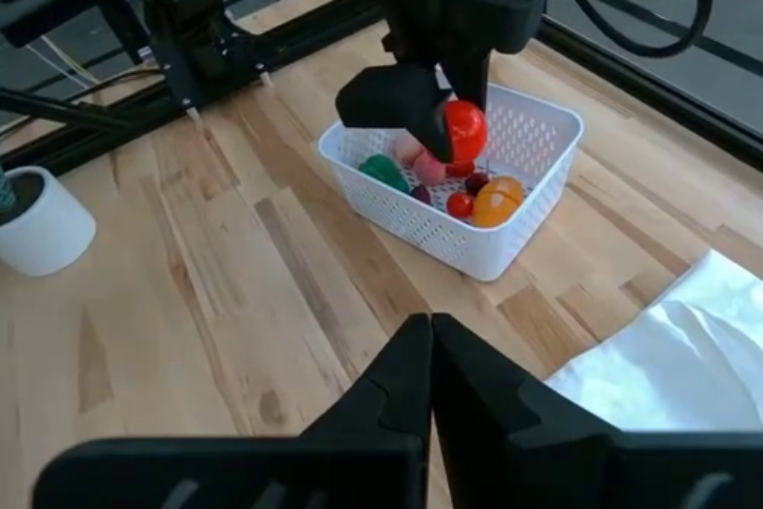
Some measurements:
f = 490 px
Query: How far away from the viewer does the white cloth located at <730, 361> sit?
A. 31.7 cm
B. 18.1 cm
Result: A
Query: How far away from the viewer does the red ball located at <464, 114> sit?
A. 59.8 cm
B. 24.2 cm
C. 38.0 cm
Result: C
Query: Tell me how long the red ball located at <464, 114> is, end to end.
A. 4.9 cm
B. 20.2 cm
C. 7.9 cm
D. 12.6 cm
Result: A
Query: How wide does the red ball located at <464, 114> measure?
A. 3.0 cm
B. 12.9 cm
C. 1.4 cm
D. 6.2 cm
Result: A
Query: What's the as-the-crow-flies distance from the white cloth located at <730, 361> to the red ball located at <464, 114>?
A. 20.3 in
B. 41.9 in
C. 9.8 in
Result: C
